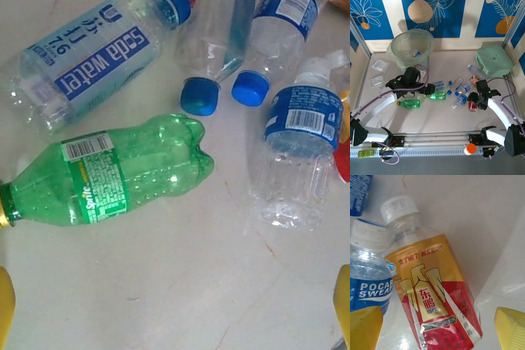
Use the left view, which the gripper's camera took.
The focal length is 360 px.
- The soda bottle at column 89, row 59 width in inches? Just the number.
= 2.1
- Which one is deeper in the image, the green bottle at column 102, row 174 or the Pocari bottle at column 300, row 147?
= Pocari bottle
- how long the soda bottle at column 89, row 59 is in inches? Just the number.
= 6.4
